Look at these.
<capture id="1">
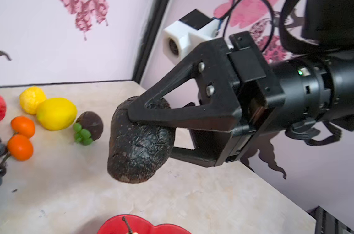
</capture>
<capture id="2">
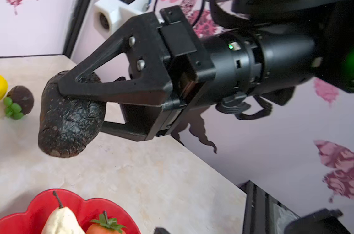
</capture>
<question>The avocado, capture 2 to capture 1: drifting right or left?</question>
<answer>right</answer>
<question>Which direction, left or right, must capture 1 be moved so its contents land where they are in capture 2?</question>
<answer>left</answer>
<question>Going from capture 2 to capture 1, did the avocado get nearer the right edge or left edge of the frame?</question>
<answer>right edge</answer>
